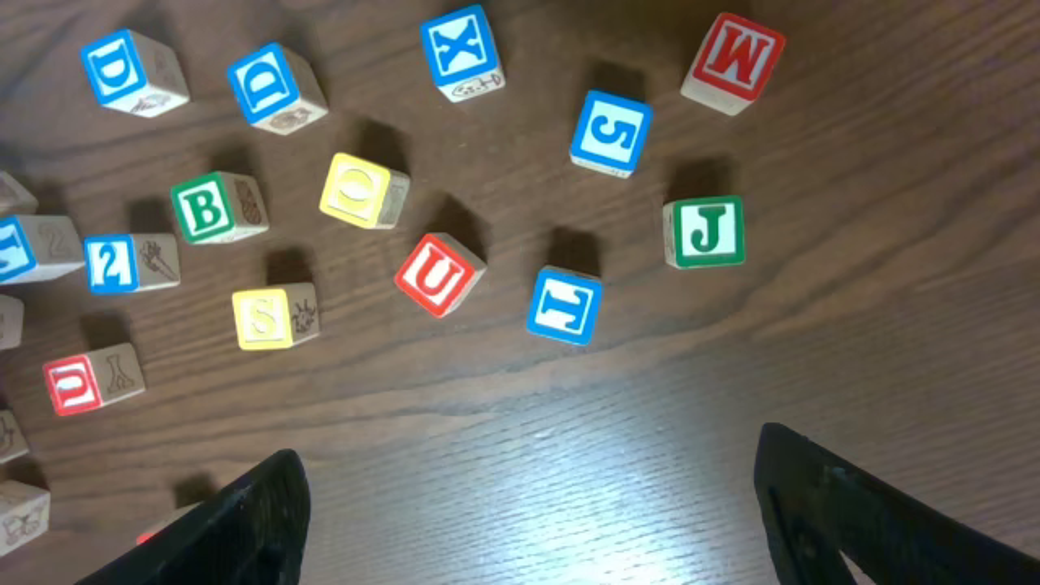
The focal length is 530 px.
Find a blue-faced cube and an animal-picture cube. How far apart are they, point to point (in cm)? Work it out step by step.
Blue-faced cube: at (135, 75), depth: about 26.1 cm
Animal-picture cube: at (280, 96), depth: about 25.2 cm
Offset across the image: about 7.8 cm
Depth offset = 26.1 - 25.2 = 0.9 cm
Distance = sqrt(offset across the image^2 + depth offset^2) = sqrt(7.8^2 + 0.9^2) = 7.9 cm
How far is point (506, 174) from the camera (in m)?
0.27
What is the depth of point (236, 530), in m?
0.07
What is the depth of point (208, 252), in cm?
30.0
